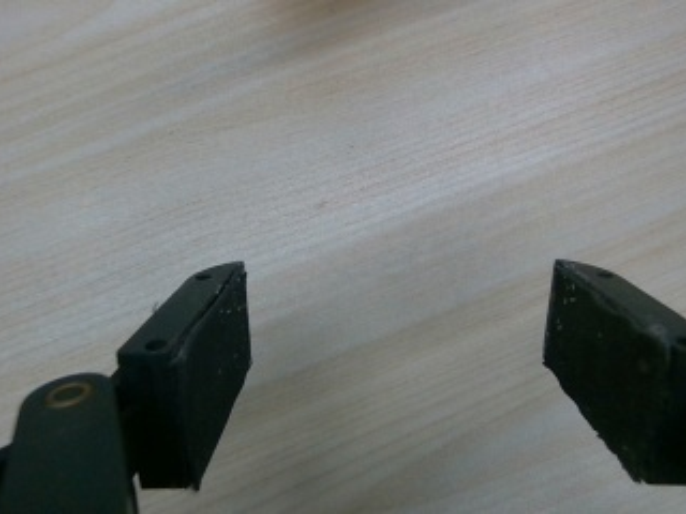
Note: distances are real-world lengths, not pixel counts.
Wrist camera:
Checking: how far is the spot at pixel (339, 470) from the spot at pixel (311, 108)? about 10.4 centimetres
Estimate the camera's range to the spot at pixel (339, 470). about 12.3 centimetres
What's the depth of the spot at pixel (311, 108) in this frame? about 14.2 centimetres
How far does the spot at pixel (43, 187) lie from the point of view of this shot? about 13.7 centimetres
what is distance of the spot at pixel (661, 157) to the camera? about 14.4 centimetres
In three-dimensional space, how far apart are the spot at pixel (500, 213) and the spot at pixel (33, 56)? about 14.9 centimetres
